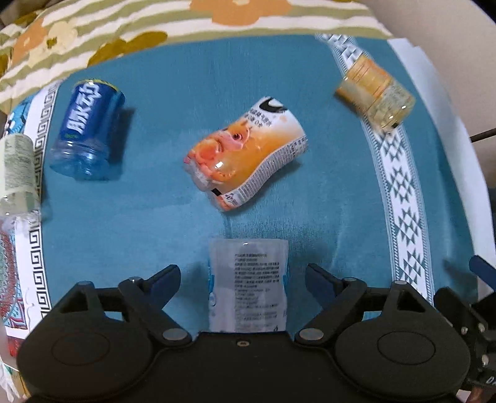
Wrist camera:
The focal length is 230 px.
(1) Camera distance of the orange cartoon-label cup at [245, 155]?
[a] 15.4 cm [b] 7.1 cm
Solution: [a] 15.4 cm
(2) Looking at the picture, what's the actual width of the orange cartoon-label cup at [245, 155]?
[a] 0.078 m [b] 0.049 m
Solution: [b] 0.049 m
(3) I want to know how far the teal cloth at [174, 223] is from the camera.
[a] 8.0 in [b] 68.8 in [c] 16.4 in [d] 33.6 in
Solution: [a] 8.0 in
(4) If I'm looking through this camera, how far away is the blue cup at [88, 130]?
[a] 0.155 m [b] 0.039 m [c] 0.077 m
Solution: [a] 0.155 m
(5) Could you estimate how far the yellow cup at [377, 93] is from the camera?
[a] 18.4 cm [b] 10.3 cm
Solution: [a] 18.4 cm
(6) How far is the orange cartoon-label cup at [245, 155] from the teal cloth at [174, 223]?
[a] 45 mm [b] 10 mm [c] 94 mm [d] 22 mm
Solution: [c] 94 mm
